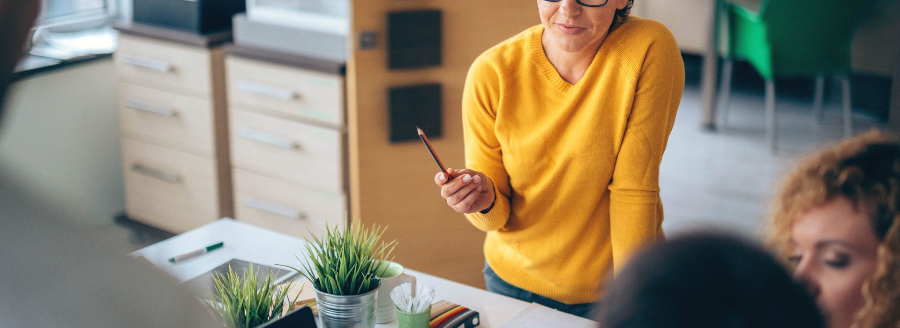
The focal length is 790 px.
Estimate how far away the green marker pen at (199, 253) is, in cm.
159.9
